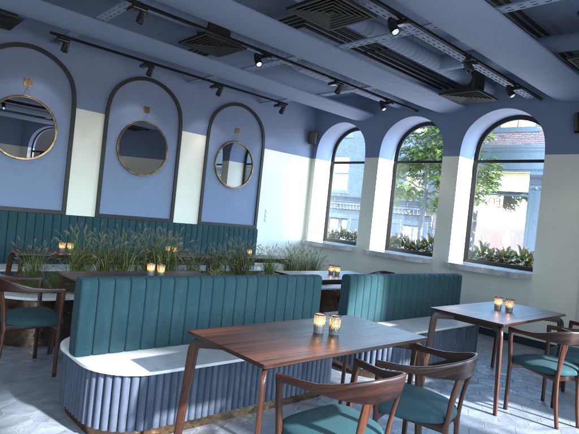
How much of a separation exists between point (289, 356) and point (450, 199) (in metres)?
6.11

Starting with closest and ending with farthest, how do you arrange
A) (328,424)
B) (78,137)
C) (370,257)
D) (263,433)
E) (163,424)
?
(328,424) < (163,424) < (263,433) < (78,137) < (370,257)

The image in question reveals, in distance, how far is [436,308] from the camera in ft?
15.2

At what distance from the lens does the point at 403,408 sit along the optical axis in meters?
2.83

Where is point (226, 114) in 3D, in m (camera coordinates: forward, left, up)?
(8.89, 1.12, 1.81)

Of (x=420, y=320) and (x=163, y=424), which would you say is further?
(x=420, y=320)

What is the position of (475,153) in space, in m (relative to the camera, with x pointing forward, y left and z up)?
(8.28, -3.07, 1.05)

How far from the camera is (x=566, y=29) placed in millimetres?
5711

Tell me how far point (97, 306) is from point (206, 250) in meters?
5.50

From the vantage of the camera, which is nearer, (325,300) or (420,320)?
(420,320)

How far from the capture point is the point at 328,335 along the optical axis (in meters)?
3.12

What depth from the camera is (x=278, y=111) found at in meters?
9.70

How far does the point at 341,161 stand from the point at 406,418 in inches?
314

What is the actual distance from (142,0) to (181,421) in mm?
4100

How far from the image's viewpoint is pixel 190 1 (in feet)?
15.5

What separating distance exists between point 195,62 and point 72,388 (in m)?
4.80

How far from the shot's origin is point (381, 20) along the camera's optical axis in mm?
5977

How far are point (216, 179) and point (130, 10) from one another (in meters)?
4.02

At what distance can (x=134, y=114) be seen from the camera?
774 centimetres

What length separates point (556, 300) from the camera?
22.2 ft

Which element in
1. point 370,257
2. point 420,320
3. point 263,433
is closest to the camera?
point 263,433

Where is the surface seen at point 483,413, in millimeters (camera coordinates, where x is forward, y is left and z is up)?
(4174, -1617, -1636)

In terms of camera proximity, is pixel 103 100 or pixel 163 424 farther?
pixel 103 100
